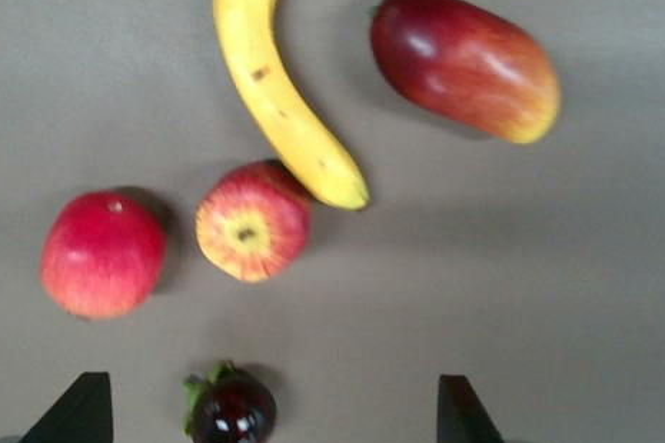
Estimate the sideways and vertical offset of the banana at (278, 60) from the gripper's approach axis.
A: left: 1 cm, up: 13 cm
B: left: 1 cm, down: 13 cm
A
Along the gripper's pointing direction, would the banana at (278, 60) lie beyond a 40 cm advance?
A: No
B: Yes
A
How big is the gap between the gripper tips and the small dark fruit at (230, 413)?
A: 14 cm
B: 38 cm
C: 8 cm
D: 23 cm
D
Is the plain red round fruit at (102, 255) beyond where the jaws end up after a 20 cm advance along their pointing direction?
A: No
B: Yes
A
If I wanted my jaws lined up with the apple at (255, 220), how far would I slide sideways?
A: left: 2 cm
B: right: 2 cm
A
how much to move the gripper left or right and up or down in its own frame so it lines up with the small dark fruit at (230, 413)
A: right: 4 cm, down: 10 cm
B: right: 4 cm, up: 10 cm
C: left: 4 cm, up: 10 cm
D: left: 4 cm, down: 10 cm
D
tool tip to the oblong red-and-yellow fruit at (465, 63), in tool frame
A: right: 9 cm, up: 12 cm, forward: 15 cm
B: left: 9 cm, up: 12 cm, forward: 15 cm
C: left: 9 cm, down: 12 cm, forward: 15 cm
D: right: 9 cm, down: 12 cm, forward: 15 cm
A
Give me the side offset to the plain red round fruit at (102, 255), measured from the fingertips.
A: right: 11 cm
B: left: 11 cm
B
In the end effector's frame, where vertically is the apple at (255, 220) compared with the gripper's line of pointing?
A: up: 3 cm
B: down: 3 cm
A
